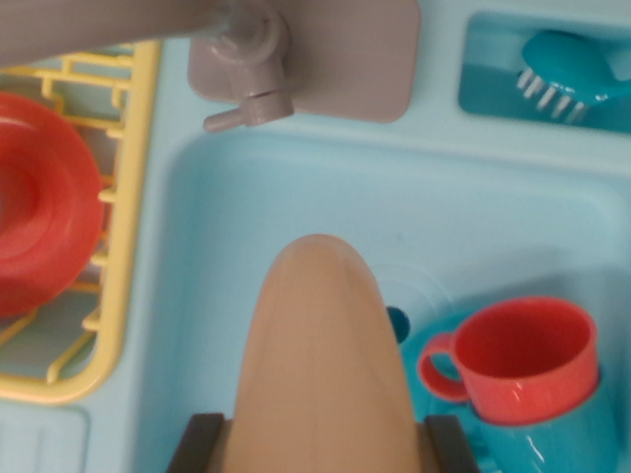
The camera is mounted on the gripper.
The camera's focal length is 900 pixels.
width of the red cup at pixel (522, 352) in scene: 0.053 m
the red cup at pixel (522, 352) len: 0.078 m
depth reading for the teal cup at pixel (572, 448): 0.360 m
